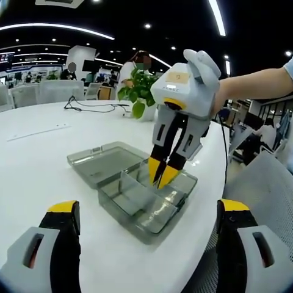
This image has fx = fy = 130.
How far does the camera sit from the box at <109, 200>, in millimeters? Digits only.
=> 162
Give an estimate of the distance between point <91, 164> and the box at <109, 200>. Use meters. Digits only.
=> 0.111
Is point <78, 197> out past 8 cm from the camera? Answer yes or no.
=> Yes
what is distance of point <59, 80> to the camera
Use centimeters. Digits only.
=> 83.0
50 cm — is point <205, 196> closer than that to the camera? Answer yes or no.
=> Yes
